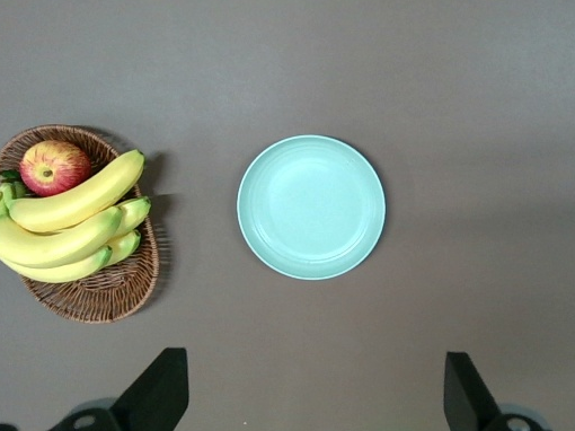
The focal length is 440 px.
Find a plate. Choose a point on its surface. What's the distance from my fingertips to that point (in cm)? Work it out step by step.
Where the fingertips would meet: at (317, 376), depth ≈ 16.4 cm
Plate: at (310, 201), depth ≈ 60.6 cm
Forward = object depth − fingertip depth = 60.6 − 16.4 = 44.2 cm
Right of the fingertips ≈ -3.7 cm
Down from the fingertips ≈ -7.6 cm
Straight-line distance = √(forward² + right² + down²) = √(44.2² + (-3.7)² + (-7.6)²) = 45.0 cm
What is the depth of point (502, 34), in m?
0.560
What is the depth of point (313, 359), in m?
0.660
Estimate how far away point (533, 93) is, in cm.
57.4
